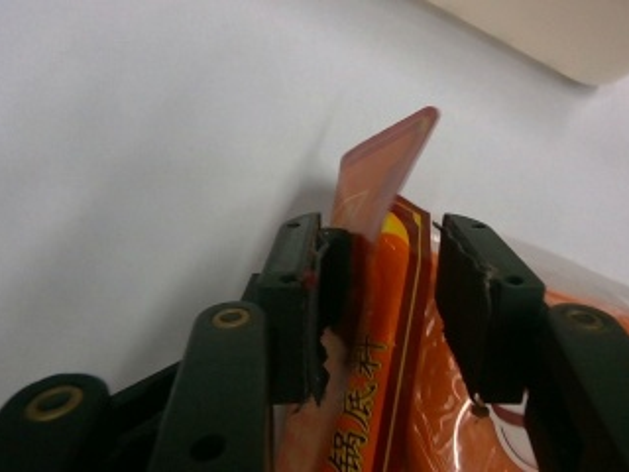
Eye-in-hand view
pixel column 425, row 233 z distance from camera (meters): 0.114
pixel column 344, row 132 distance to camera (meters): 0.160
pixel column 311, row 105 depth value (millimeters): 161
